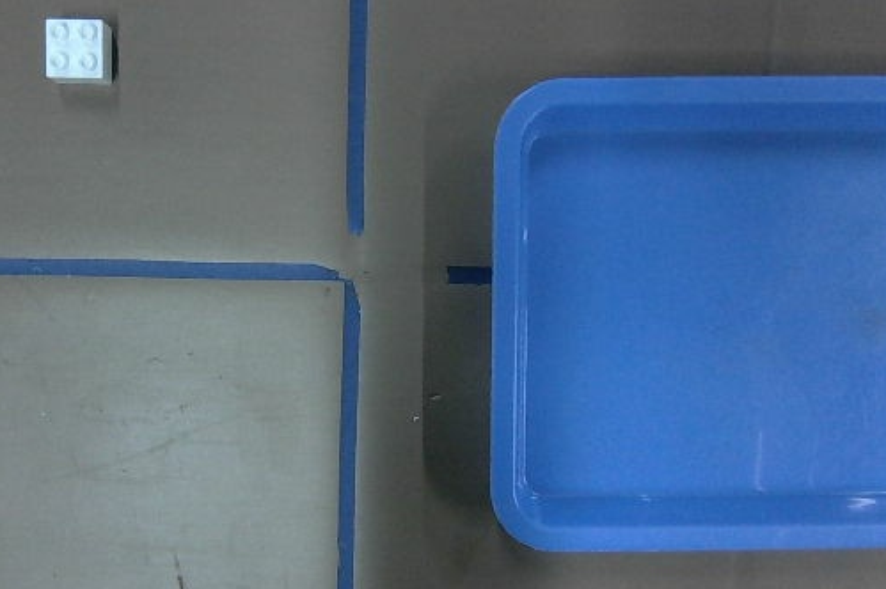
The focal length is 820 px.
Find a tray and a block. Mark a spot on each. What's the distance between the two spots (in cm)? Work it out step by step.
Tray: pixel (512, 345), depth ≈ 46.2 cm
Block: pixel (79, 48), depth ≈ 46.5 cm
Offset across the image ≈ 29.6 cm
Depth offset = 46.5 − 46.2 = 0.3 cm
Distance = √(offset across the image² + depth offset²) = √(29.6² + 0.3²) = 29.6 cm
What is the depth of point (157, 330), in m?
0.497
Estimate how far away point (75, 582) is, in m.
0.515
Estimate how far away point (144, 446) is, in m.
0.505
